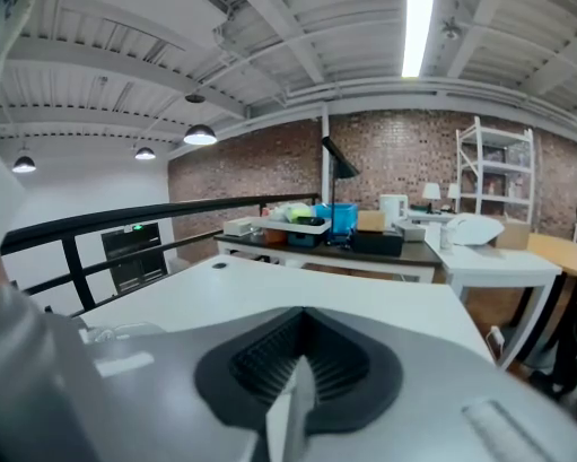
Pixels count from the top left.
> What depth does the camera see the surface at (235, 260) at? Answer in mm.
619 mm
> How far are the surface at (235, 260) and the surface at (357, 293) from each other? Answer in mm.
437 mm
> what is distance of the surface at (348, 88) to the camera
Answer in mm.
1906 mm
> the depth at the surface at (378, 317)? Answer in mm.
284 mm
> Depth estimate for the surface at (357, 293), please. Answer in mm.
376 mm
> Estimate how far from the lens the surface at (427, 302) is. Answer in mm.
292 mm
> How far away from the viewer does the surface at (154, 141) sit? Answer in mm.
4182 mm
